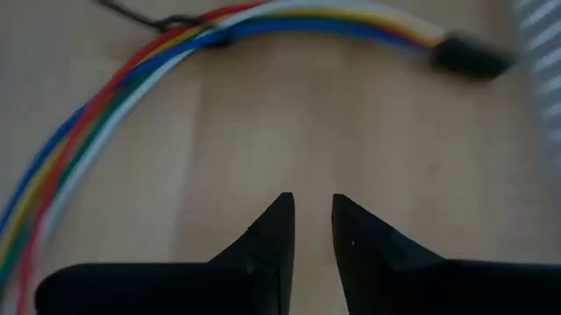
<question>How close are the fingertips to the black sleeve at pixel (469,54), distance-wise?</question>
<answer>15.3 cm</answer>
